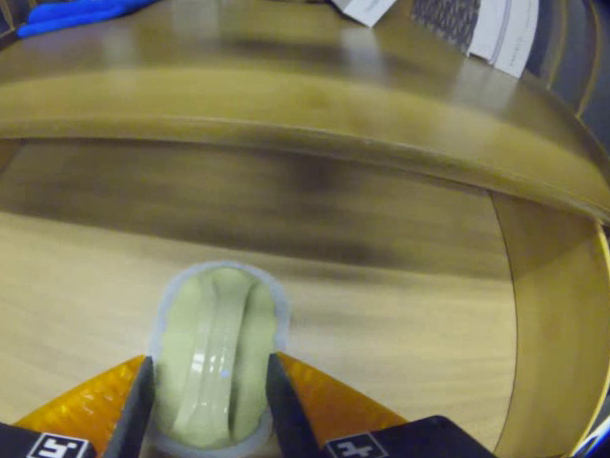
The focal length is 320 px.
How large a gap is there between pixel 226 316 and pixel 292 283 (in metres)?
0.063

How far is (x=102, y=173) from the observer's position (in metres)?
0.226

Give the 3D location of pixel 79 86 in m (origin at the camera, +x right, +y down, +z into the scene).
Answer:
(-0.108, -0.087, 0.119)

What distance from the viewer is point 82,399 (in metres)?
0.076

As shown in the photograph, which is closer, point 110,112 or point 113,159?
point 110,112

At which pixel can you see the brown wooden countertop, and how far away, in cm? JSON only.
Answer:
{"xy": [266, 79], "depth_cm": 13.5}

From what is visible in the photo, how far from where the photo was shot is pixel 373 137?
119 millimetres

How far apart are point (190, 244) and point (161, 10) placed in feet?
0.865

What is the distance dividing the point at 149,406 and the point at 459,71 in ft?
1.015

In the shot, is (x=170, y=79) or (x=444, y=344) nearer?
(x=170, y=79)

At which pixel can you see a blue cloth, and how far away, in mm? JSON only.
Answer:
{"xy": [90, 10], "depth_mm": 188}

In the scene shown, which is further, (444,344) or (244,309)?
(444,344)

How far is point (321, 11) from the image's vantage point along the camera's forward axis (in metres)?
0.251

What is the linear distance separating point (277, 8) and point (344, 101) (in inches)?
8.35

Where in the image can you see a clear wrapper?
(219, 319)

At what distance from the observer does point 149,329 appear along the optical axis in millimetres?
168

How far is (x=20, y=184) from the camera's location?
0.201 m

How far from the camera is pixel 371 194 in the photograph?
0.845ft

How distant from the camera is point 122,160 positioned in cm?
23.7

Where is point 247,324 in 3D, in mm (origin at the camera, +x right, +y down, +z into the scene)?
(-26, 54, 152)
